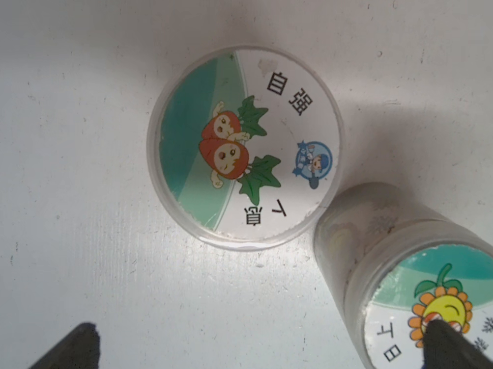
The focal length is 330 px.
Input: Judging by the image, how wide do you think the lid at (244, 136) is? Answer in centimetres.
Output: 7.9
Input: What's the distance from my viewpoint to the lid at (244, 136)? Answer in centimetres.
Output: 13.5
